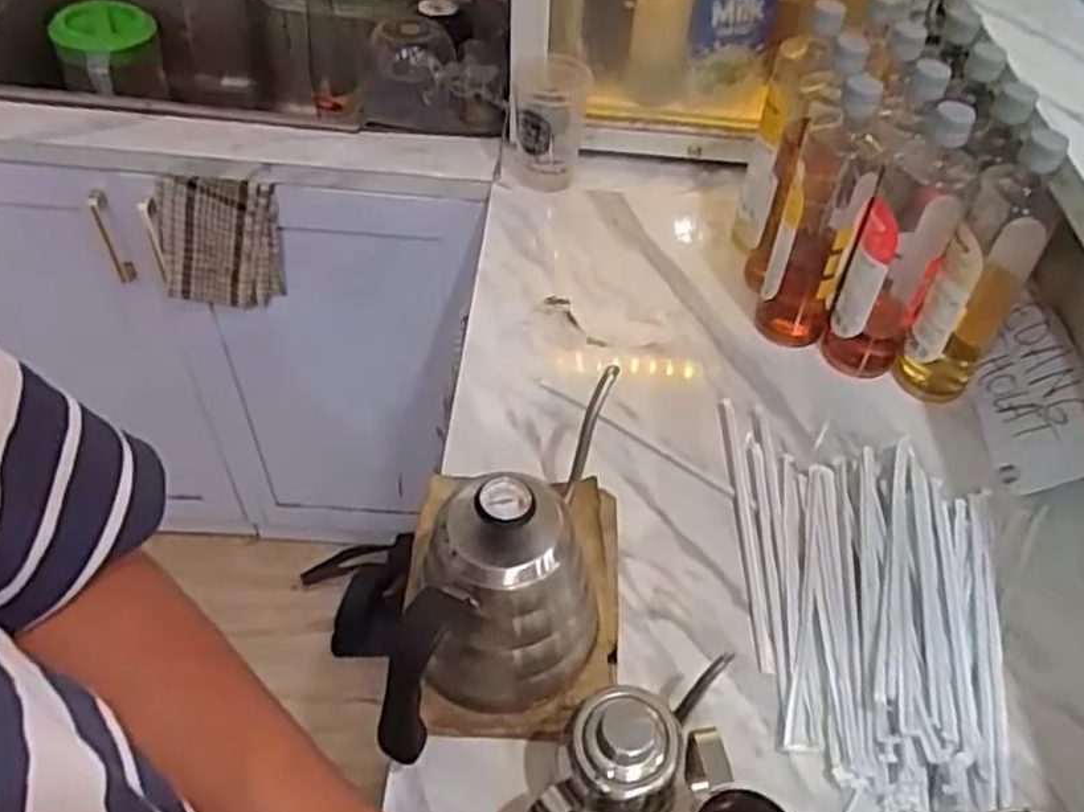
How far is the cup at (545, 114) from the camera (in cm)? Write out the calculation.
Edges: (559, 53), (535, 189)
Physical span ≈ 15.6 cm
Span in pixels = √((559 − 535)² + (189 − 53)²) = 138 px
Focal length ≈ 870 px
Distance = focal length × physical span ÷ span in pixels = 870 × 15.6 ÷ 138 = 98.3 cm
